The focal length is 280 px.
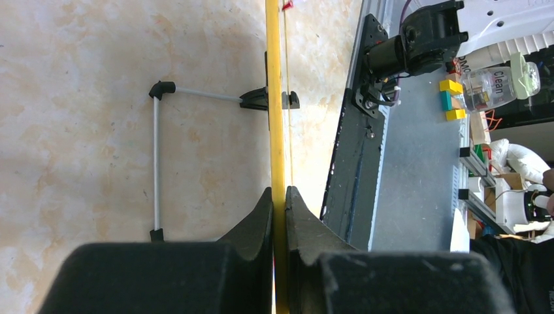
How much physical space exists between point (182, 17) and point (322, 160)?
0.25 m

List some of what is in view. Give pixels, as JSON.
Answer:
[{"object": "wire stand", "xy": [157, 150]}]

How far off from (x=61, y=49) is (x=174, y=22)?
0.10 m

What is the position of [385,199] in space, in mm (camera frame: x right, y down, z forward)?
(188, 77, 509)

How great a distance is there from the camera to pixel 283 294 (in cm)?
9.8

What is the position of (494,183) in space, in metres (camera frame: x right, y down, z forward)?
(0.699, 0.087, 0.917)

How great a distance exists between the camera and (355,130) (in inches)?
18.46

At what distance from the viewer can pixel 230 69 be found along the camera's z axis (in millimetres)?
321

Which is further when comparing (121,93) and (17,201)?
(121,93)

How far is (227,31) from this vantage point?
0.32 metres

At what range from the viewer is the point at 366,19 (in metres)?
0.53

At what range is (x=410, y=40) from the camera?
41.6 cm

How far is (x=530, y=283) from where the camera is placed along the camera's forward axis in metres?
0.86

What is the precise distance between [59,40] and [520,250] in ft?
4.15

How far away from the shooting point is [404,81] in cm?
61.0

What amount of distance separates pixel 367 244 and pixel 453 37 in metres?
0.33

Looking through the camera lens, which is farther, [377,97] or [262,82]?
[377,97]

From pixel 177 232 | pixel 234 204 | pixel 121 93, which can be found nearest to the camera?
pixel 121 93
